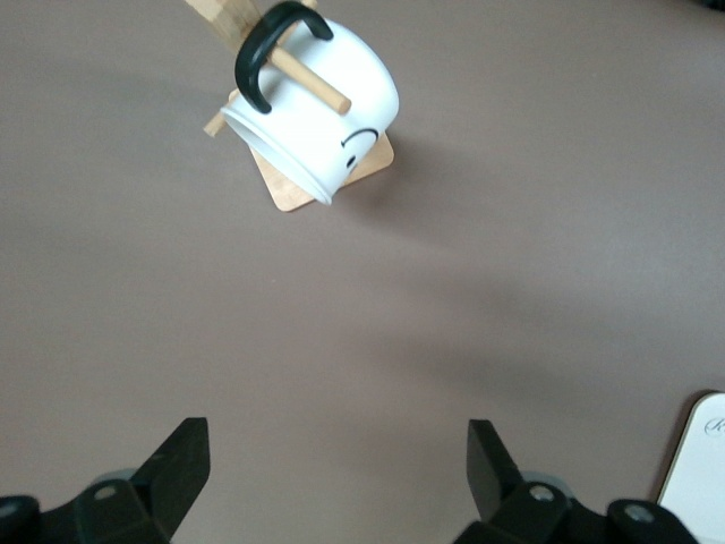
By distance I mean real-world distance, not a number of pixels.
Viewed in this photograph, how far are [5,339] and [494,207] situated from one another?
2.228ft

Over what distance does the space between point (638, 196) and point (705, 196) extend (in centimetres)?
8.1

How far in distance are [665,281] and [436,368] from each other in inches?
12.24

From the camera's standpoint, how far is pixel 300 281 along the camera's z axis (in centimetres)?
57.2

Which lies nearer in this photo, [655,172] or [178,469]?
[178,469]

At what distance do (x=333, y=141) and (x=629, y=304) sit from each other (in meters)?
0.474

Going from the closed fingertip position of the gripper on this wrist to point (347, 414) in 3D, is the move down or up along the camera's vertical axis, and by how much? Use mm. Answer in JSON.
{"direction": "down", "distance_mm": 123}

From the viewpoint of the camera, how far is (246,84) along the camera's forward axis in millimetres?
239

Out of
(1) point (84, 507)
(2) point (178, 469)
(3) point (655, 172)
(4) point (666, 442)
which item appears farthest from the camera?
(4) point (666, 442)

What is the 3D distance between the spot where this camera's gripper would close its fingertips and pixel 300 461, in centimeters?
48.4

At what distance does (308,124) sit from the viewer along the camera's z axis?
0.263 m

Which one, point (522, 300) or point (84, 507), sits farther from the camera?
point (522, 300)

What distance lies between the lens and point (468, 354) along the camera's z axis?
575mm

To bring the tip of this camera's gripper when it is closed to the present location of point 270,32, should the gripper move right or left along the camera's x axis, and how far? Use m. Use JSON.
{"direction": "left", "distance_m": 0.040}

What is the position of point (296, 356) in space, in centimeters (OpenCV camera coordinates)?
(-9.3, 10.6, 58.4)

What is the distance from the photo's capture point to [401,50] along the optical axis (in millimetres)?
531

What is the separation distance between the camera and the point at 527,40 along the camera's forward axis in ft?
1.719

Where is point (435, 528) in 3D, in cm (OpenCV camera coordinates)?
(9.6, 35.0, 60.6)

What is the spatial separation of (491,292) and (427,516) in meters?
0.322

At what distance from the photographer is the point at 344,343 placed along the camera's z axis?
579mm

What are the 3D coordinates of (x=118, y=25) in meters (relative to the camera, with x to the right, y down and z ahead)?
(-0.308, -0.312, 0.541)

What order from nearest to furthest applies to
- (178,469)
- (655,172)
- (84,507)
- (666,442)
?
(84,507) → (178,469) → (655,172) → (666,442)

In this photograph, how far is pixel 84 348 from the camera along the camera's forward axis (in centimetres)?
59.3

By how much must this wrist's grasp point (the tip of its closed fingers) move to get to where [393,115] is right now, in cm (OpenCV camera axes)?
(2.9, -17.3, 13.6)

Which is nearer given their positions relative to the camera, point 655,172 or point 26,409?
point 655,172

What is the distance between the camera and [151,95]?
0.550 metres

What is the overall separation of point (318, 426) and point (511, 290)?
313 mm
